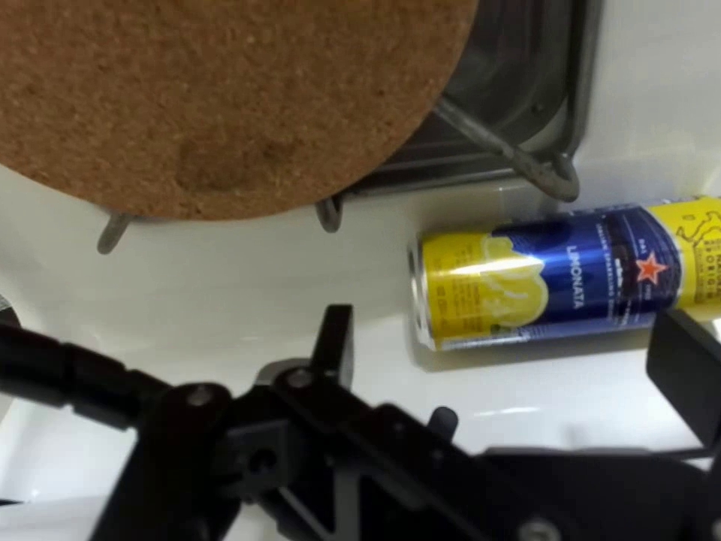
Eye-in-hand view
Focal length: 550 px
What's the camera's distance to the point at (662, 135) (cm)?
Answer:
23.3
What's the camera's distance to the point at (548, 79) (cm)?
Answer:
22.1
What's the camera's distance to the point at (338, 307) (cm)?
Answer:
15.4
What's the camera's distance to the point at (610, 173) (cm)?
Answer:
24.8
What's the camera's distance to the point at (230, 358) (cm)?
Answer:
31.7
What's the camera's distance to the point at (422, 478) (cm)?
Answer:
8.1
